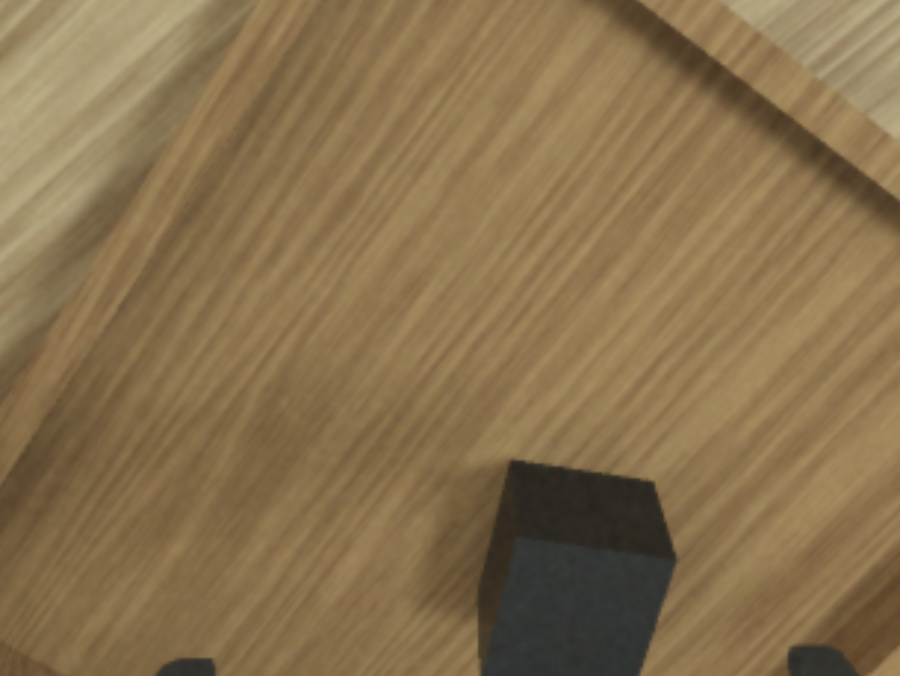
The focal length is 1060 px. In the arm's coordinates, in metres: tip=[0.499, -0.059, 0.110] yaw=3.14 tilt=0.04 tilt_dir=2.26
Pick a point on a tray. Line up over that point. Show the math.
Tray: pixel (476, 320)
Going straight down, the gripper lands at: (485, 364)
Offset right in the picture ≈ -0.002 m
Offset up in the picture ≈ 0.010 m
Picture right, in the arm's axes = (cos(yaw), sin(yaw)) = (cos(3.14), sin(3.14)) = (-1.000, 0.002)
Picture up, in the arm's axes = (-sin(yaw), cos(yaw)) = (-0.002, -1.000)
Move = offset right · picture right + offset up · picture up = -0.002 · (-1.000, 0.002) + 0.010 · (-0.002, -1.000) = (0.002, -0.010) m
Goal = tip + move = (0.499, -0.059) + (0.002, -0.010) = (0.501, -0.069) m
Length of the move = √(0.002² + (-0.010)²) = 0.010 m
Already lined up (within 0.02 m)? 0.010 < 0.02, so yes
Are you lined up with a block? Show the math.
Block: pixel (573, 583)
Going straight down, the gripper lands at: (485, 364)
Offset right in the picture ≈ 0.016 m
Offset up in the picture ≈ -0.034 m
Picture right, in the arm's axes = (cos(yaw), sin(yaw)) = (cos(3.14), sin(3.14)) = (-1.000, 0.002)
Picture up, in the arm's axes = (-sin(yaw), cos(yaw)) = (-0.002, -1.000)
Move = offset right · picture right + offset up · picture up = 0.016 · (-1.000, 0.002) + (-0.034) · (-0.002, -1.000) = (-0.016, 0.034) m
Goal = tip + move = (0.499, -0.059) + (-0.016, 0.034) = (0.483, -0.025) m
Length of the move = √((-0.016)² + 0.034²) = 0.038 m
Lined up (within 0.02 m)? 0.038 ≥ 0.02, so no
